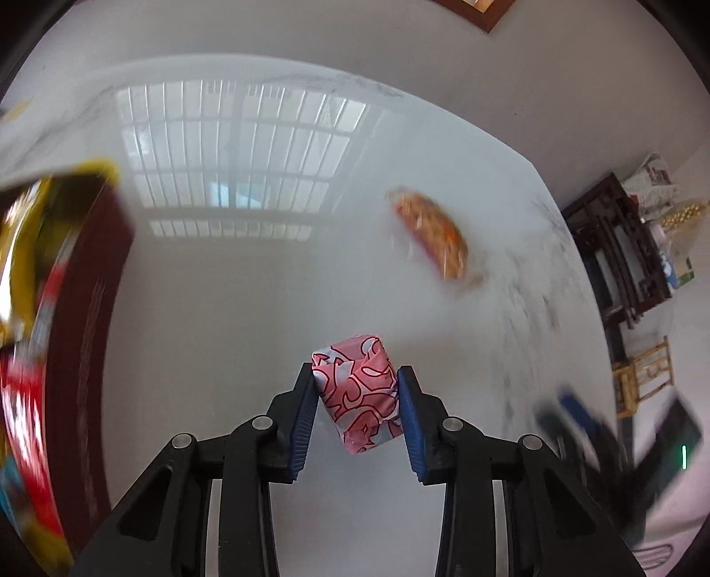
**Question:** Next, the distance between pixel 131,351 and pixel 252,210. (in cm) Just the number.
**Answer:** 11.7

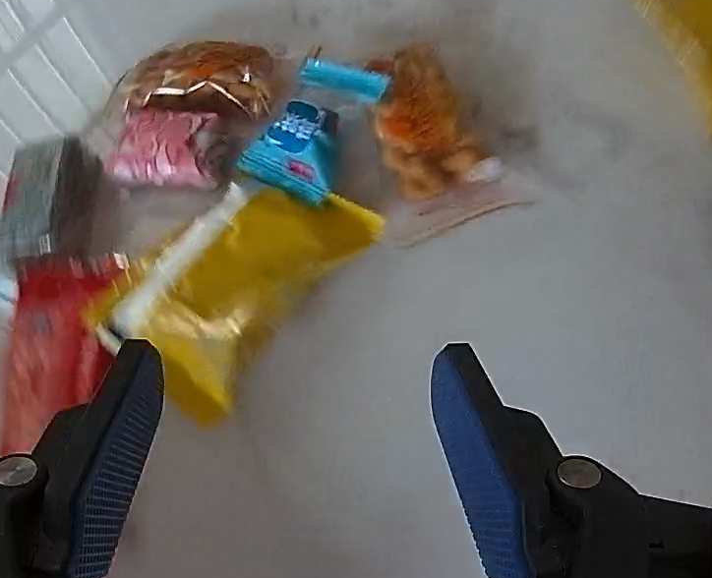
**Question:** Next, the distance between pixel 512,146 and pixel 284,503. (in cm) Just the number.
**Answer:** 16.7

